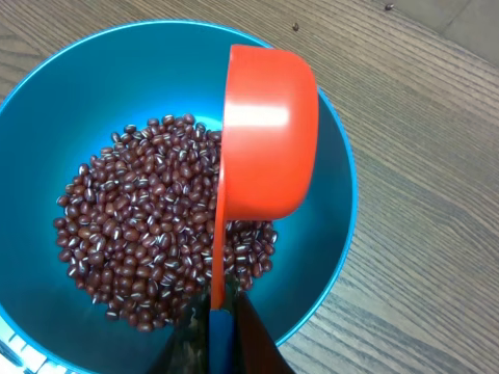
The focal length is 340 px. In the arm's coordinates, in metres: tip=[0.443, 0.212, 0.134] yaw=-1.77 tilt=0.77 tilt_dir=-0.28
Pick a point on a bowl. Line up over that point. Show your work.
Bowl: pixel (142, 72)
Spot straight below the gripper: (212, 307)
Error right in the image ~ -0.045 m
Error up in the image ~ 0.126 m
Image right, in the arm's axes = (cos(yaw), sin(yaw)) = (cos(-1.77), sin(-1.77)) = (-0.198, -0.980)
Image up, in the arm's axes = (-sin(yaw), cos(yaw)) = (0.980, -0.198)
Move = error right * image right + error up * image up = -0.045 * (-0.198, -0.980) + 0.126 * (0.980, -0.198) = (0.132, 0.019) m
Target = tip + move = (0.443, 0.212) + (0.132, 0.019) = (0.575, 0.231) m
Length of the move = sqrt(0.132**2 + 0.019**2) = 0.133 m
Lined up to begin with (within 0.02 m)? 0.133 >= 0.02, so no
